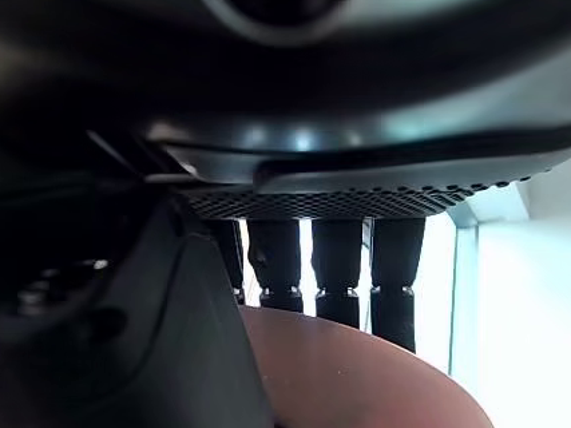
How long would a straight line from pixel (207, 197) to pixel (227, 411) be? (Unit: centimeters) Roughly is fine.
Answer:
4cm
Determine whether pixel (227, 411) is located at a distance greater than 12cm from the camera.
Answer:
No
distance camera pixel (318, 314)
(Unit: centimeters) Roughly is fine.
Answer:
14cm
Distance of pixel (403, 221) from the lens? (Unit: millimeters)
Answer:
120mm
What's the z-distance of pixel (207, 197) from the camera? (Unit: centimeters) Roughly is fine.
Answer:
8cm
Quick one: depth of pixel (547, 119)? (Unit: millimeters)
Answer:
59mm
